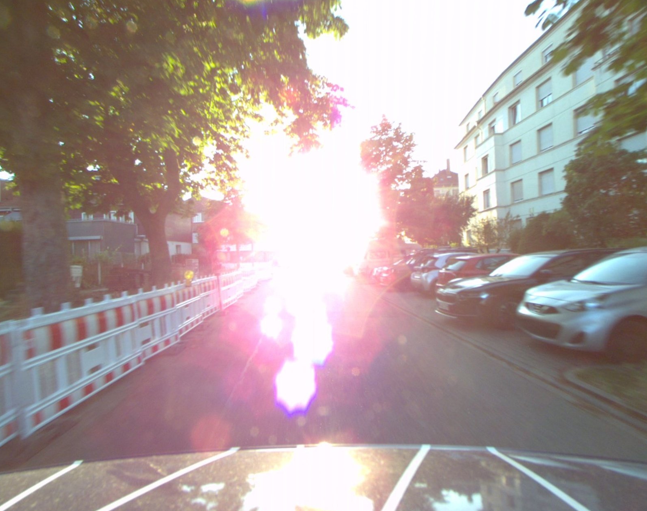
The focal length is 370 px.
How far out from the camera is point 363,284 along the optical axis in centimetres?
2024

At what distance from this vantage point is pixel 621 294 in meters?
5.33

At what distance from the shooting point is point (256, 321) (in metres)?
9.86

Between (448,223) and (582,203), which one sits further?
(448,223)

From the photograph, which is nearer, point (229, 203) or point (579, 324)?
point (579, 324)

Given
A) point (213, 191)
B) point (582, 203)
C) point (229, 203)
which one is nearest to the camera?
point (213, 191)

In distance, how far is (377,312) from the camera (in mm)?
11076

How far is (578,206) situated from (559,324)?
13.9 metres

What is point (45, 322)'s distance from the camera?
249 inches

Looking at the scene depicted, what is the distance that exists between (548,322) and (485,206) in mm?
31396

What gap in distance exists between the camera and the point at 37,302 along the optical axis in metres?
6.32

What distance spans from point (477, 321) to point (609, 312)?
2501 millimetres

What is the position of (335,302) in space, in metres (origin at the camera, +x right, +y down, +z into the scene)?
(0.35, 1.72, 13.35)

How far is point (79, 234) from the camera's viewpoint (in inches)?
946

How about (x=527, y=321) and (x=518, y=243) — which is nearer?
(x=527, y=321)

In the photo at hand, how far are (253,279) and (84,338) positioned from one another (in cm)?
1426

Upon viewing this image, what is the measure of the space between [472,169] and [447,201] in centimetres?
1069

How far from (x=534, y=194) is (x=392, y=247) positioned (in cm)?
1367

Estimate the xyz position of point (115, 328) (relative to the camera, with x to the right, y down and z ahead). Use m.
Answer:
(-2.67, 0.93, 4.54)

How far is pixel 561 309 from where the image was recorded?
5.43 m

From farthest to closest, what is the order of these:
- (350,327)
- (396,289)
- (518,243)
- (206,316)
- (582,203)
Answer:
1. (518,243)
2. (582,203)
3. (396,289)
4. (206,316)
5. (350,327)

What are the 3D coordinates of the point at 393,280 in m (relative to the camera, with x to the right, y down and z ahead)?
(2.75, 1.01, 15.21)

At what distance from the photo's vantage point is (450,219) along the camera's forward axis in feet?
102
